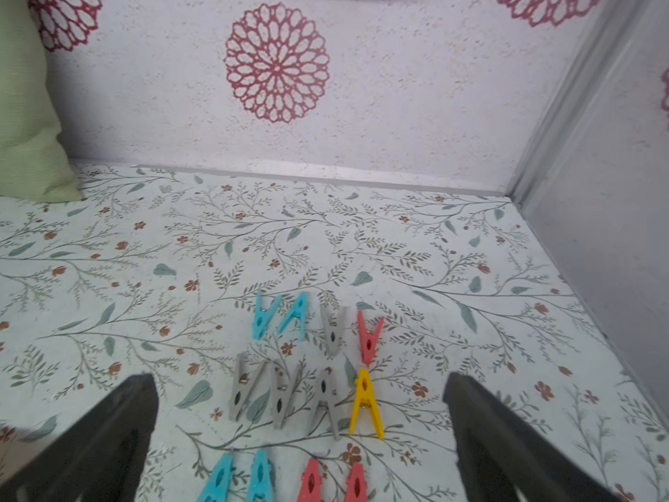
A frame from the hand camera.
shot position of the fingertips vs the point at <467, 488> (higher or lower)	higher
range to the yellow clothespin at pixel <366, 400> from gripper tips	23.8 centimeters
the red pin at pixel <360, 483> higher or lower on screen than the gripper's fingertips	lower
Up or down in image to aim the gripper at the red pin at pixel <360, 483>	down
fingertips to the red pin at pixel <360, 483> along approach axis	7.2 centimeters
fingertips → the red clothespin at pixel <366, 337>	26.5 centimeters
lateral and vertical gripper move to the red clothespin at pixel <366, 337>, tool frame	7.1 centimeters to the right; 17.3 centimeters down
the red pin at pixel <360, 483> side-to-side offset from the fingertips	4.8 centimeters to the right
